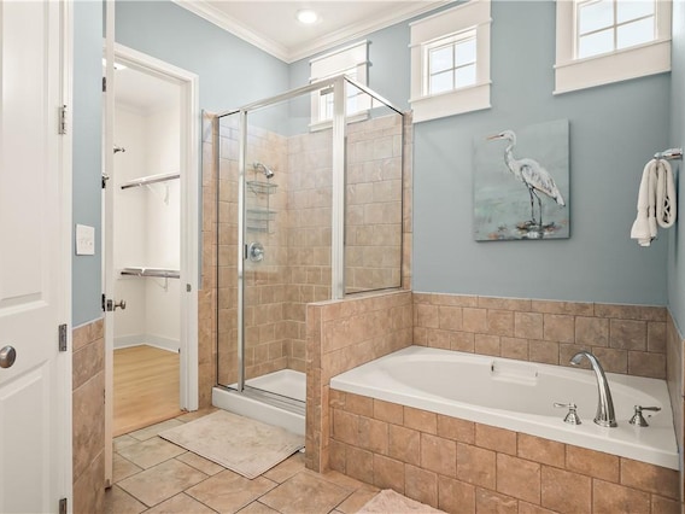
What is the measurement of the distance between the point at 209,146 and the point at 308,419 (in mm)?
2108

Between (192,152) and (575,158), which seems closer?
(575,158)

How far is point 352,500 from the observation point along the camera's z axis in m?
2.07

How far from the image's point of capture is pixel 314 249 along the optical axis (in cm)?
317

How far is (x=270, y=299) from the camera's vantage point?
3.36 m

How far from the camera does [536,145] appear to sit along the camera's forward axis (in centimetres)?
276

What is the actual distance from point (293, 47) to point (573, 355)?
131 inches

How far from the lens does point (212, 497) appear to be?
80.4 inches

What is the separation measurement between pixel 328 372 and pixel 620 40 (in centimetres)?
255

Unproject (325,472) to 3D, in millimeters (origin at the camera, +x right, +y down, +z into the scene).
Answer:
(-96, 1165, 2321)

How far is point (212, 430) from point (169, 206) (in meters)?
3.13

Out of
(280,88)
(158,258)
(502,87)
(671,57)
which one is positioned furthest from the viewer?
(158,258)

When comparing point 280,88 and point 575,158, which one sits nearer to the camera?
point 575,158

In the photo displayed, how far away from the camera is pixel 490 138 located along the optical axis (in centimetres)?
293

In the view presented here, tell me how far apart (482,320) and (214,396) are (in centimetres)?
206

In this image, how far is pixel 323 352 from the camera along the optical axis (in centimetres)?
236

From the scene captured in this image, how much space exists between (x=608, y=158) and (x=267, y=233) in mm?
2294

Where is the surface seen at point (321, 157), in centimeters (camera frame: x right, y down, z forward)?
(-15, -71, 305)

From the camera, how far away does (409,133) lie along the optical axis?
3271mm

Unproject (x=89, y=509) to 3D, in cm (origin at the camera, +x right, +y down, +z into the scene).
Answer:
(-100, 100, 167)

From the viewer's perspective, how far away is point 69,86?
4.69 ft

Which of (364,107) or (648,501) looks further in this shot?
(364,107)

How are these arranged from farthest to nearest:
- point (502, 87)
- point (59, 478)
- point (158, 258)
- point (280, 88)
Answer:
point (158, 258) → point (280, 88) → point (502, 87) → point (59, 478)
